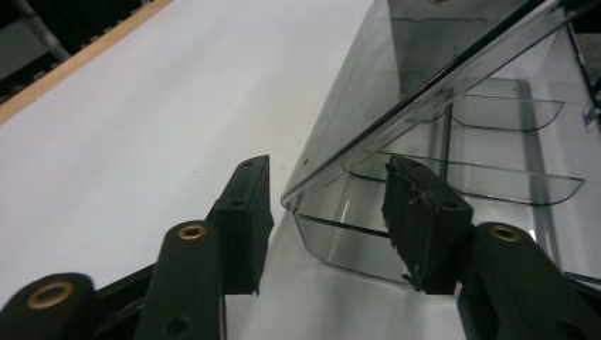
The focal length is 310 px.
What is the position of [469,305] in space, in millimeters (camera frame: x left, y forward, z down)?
(-39, 71, 31)

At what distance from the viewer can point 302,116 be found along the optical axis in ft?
0.798

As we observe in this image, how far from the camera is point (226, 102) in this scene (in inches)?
10.76

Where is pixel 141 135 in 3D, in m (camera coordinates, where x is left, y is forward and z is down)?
(0.137, 0.263, -0.030)

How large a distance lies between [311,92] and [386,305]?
0.178 meters

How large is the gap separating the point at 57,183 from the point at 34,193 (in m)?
0.017

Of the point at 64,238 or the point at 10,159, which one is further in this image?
the point at 10,159

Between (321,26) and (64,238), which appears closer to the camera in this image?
(64,238)

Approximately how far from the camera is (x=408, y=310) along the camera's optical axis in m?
0.140

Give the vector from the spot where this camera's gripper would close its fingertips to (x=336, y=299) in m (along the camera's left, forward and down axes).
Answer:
(-0.008, 0.035, 0.055)

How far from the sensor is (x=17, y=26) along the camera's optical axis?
134.0 centimetres

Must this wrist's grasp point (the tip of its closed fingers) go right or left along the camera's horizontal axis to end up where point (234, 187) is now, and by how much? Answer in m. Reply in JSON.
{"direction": "left", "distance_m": 0.028}

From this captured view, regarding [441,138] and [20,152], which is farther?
[20,152]

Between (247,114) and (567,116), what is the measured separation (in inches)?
8.36

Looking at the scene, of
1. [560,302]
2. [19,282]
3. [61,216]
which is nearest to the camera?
[560,302]

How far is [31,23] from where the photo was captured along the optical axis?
134.0cm

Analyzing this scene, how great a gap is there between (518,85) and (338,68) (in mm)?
141

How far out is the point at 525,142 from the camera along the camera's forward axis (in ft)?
0.623

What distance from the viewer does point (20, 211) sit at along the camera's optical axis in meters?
0.225

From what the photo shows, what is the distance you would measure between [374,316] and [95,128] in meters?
0.285

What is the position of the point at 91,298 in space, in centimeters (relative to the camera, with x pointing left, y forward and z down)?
(3.9, 5.7, 2.4)

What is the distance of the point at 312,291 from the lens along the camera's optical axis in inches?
6.02

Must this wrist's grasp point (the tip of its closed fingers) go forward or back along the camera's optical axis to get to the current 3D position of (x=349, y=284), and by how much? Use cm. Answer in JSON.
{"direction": "forward", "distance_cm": 3.9}

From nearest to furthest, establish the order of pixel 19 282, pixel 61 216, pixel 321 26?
1. pixel 19 282
2. pixel 61 216
3. pixel 321 26

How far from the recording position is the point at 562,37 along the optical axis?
0.635ft

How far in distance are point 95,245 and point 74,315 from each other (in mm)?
171

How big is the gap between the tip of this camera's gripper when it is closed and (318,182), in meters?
0.025
